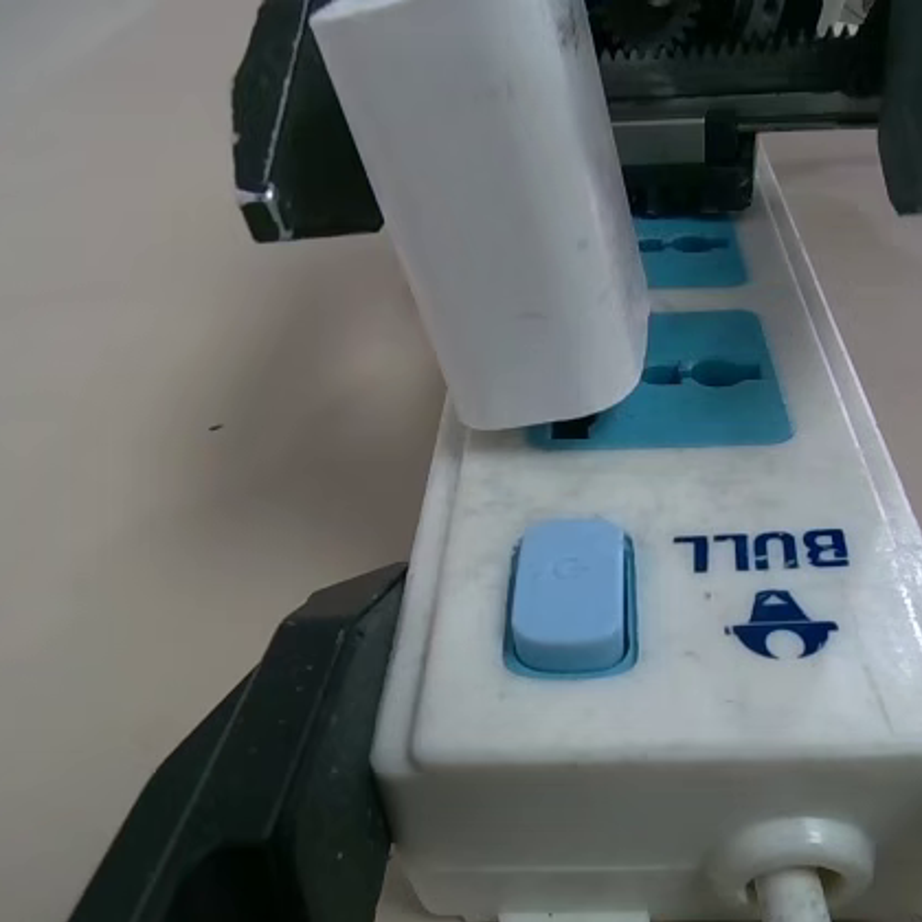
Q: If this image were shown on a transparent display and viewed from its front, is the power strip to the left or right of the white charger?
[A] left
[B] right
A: [B] right
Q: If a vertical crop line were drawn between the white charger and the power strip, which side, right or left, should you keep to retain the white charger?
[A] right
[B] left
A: [B] left
